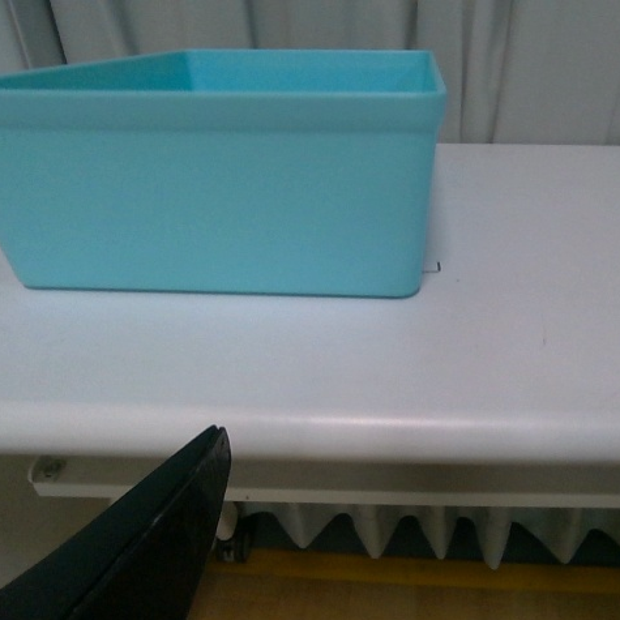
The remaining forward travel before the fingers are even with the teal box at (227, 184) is 0.19 metres.
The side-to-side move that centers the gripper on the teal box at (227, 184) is 0.09 metres left.
